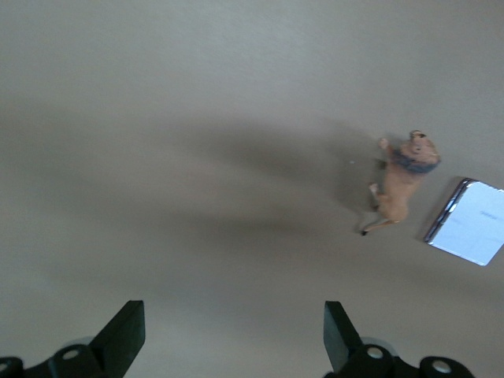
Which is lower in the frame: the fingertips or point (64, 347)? point (64, 347)
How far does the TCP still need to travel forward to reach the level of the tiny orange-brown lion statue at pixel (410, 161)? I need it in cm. around 10.6cm
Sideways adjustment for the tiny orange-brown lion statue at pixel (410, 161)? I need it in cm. 14.5cm to the right
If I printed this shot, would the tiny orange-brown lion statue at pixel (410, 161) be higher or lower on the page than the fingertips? higher
